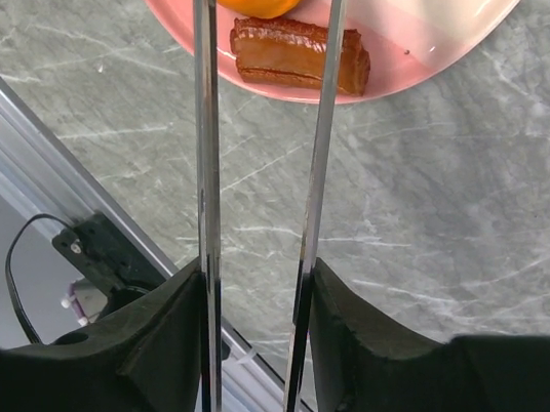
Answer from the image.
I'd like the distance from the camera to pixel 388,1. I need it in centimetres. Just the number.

19.8

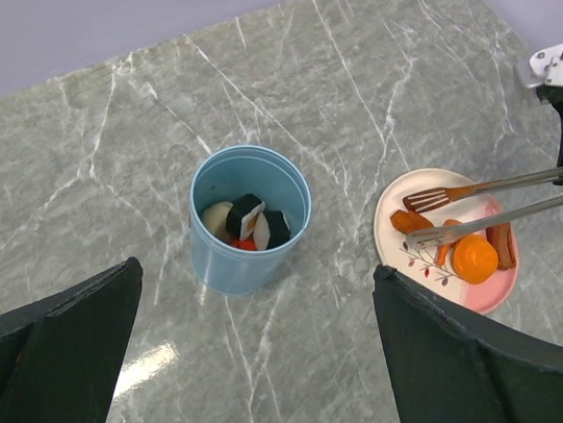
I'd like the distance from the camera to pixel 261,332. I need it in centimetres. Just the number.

46.0

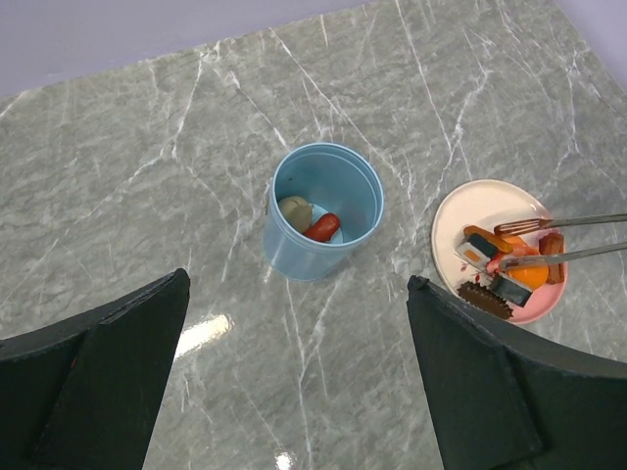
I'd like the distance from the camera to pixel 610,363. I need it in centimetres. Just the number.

6.9

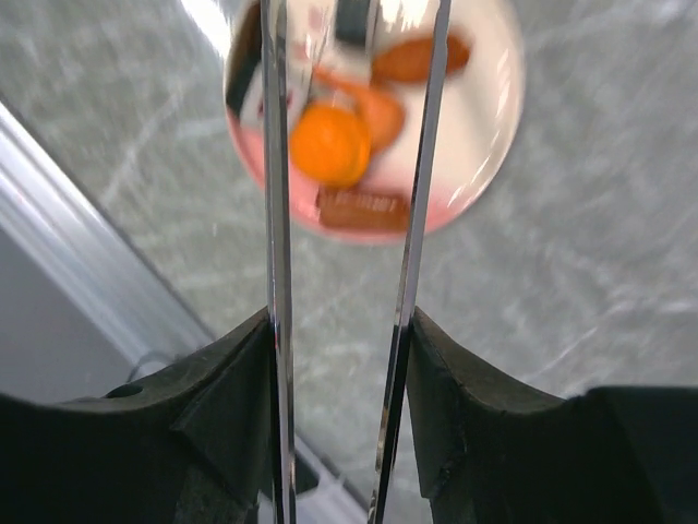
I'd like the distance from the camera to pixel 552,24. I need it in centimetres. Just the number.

28.1

